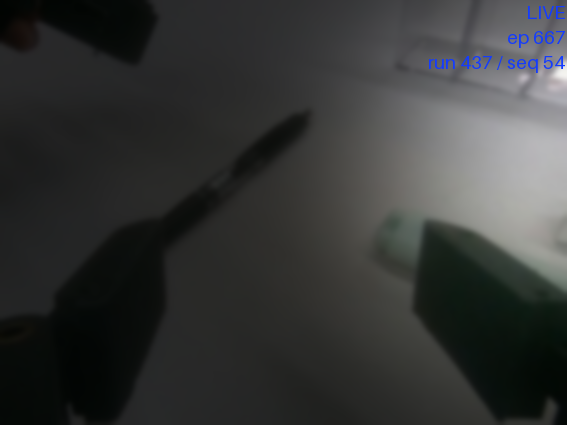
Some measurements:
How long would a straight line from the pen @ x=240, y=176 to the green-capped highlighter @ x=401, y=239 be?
8.9 cm

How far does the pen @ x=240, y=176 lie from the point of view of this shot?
21.6 cm

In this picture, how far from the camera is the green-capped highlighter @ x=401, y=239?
17.0 cm

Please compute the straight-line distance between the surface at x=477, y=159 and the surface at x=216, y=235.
14.4 cm

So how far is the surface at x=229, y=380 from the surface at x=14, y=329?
9.6 cm

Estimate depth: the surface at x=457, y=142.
23.7 cm

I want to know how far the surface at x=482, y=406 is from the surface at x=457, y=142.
14.7 cm

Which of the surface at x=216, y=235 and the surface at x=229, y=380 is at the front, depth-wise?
the surface at x=229, y=380

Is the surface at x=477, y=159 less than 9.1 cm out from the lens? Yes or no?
no

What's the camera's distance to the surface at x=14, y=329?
6.2 cm

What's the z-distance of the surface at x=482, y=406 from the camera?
13.8 cm

